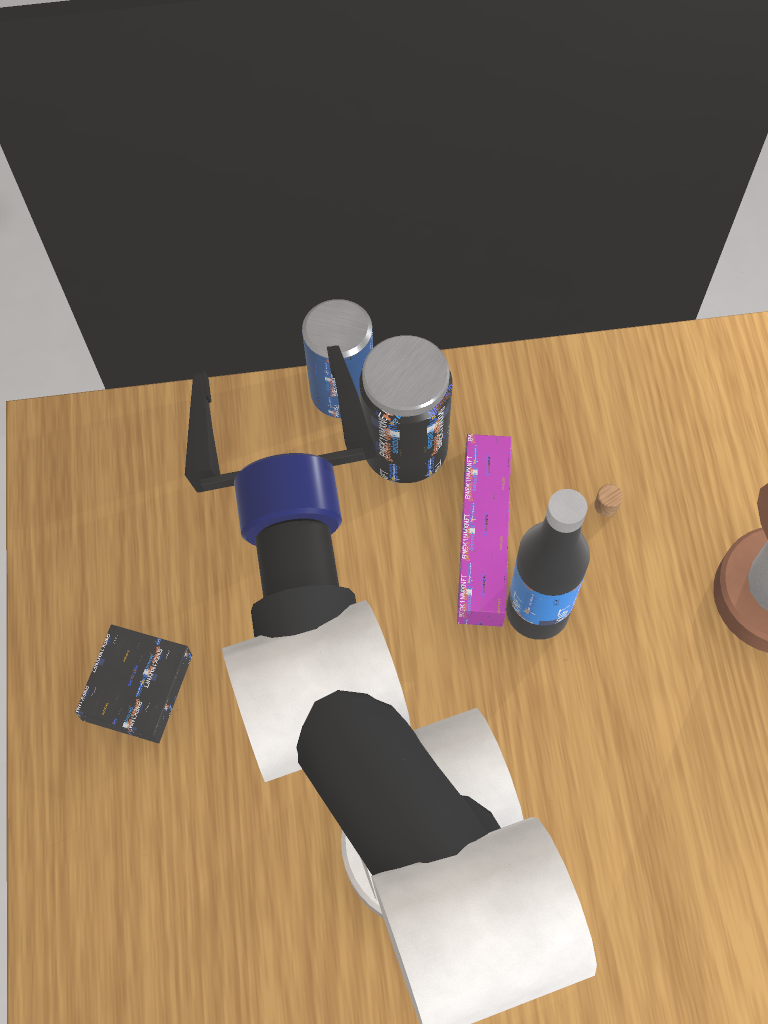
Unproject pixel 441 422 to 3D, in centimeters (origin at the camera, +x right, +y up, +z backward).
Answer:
(5.3, 8.2, -113.4)

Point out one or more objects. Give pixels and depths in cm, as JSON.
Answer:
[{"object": "box", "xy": [134, 683], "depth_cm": 110.8}, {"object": "cylinder", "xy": [608, 500], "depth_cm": 118.2}]

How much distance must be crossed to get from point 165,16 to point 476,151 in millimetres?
433

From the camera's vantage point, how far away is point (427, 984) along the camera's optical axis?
0.742m

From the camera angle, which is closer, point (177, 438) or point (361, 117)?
point (177, 438)

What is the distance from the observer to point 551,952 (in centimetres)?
75.3

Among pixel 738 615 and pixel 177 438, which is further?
pixel 177 438

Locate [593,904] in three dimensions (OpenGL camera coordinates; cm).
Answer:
(17.9, -33.5, -105.2)

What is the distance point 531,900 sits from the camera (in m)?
0.756

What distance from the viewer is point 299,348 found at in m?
1.899

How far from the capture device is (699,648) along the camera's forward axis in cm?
114.6

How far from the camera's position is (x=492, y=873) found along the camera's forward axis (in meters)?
0.768

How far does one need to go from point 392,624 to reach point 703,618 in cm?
29.2

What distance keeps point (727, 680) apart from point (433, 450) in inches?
13.59

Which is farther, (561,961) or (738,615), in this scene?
(738,615)

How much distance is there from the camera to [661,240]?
1766mm

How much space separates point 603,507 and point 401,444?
0.686ft

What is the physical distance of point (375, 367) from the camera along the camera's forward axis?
1105 mm
